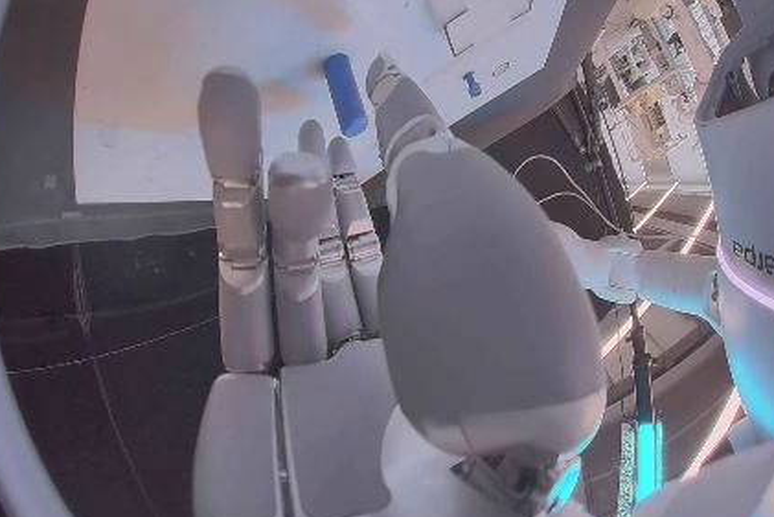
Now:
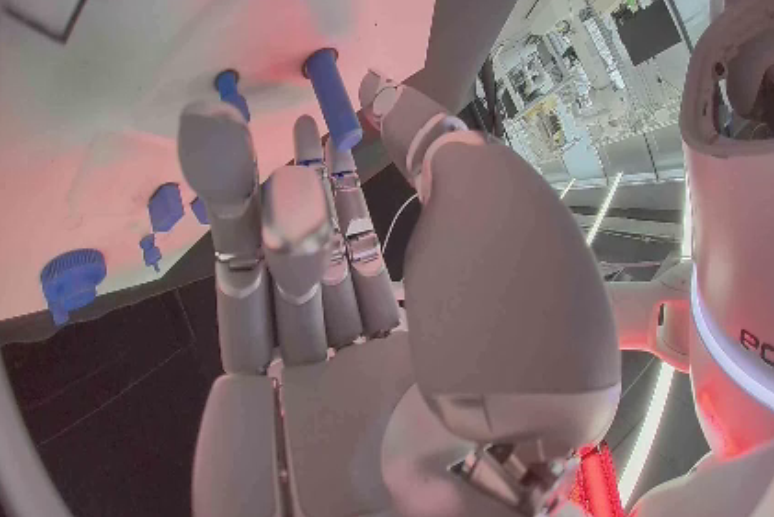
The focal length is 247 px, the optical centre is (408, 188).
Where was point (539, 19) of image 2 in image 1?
[642, 2]
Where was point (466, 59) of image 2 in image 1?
[570, 59]
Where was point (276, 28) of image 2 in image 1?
[491, 53]
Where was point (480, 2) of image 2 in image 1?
[579, 28]
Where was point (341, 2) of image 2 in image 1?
[515, 42]
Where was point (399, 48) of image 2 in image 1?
[533, 58]
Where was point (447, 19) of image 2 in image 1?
[560, 40]
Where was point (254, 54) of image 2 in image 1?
[480, 63]
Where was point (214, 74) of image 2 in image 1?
[463, 69]
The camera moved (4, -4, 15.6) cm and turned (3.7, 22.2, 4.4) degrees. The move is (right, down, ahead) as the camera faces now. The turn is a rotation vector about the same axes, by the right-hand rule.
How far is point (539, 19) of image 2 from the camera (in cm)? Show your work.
Match in image 1: (642, 2)
Lens distortion: too large to triangulate
Depth by eye: about 224.4 cm
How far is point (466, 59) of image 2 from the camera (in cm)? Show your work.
Match in image 1: (570, 59)
Lens distortion: too large to triangulate
Depth by eye: about 30.4 cm
